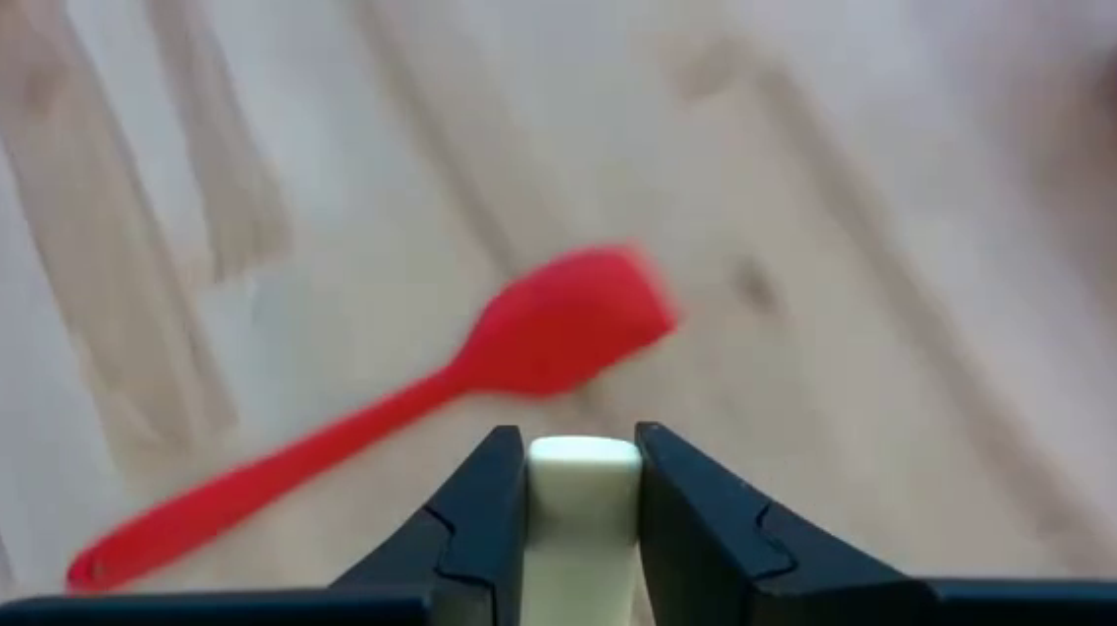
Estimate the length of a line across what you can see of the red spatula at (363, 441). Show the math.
Physical size ≈ 19.9 cm
Edge pixels: (121, 584), (651, 272)
Apparent size = √((651 - 121)² + (584 - 272)²) = 615 px
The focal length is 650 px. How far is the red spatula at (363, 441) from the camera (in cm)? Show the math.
Distance from the camera = focal length · physical size / apparent size = 650 · 19.9 / 615 = 21.0 cm
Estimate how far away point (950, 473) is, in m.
0.199
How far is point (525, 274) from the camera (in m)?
0.216
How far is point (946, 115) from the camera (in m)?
0.218
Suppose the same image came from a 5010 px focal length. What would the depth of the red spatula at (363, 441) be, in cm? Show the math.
Distance from the camera = focal length · physical size / apparent size = 5010 · 19.9 / 615 = 162.1 cm
